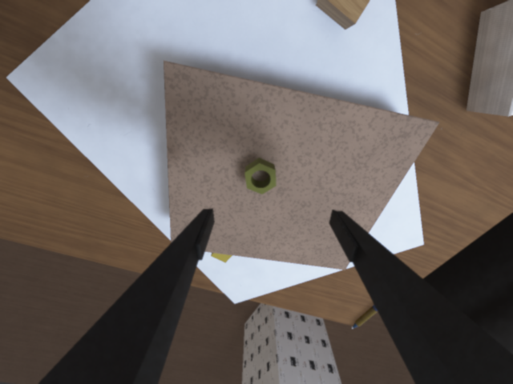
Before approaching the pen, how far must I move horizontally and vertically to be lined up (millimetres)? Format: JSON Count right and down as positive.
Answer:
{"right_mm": 204, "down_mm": 327}
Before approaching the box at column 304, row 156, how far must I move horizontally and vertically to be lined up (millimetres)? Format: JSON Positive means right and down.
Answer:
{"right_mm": 32, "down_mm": -19}
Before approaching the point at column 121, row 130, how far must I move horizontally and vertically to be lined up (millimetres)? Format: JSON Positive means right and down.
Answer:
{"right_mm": -154, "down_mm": -32}
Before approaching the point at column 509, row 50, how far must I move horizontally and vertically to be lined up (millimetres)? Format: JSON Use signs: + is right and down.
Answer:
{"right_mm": 186, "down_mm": -96}
